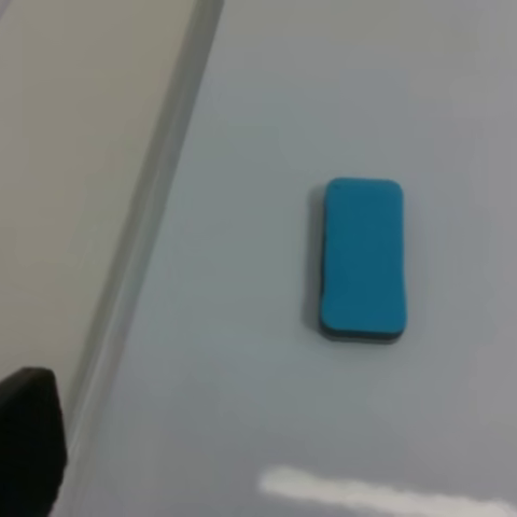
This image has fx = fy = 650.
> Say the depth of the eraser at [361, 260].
~0.408 metres.
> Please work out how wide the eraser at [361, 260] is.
~0.052 metres.
